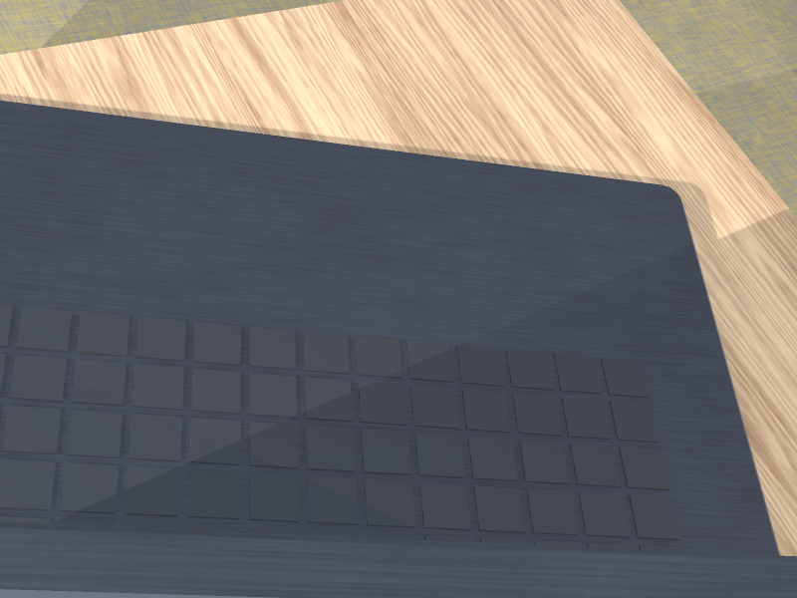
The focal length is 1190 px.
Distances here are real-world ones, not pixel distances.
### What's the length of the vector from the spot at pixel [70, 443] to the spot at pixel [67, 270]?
I'd say 6.8 cm.

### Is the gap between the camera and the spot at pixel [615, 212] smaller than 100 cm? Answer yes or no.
Yes.

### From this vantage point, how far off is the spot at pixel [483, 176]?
The spot at pixel [483, 176] sits about 49.0 cm away.

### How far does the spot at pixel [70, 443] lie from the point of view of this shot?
Around 37.2 cm.

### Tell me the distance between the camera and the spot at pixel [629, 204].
About 50.3 cm from the camera.

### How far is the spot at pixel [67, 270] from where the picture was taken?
Estimated at 41.1 cm.

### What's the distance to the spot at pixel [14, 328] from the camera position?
Roughly 39.2 cm from the viewpoint.

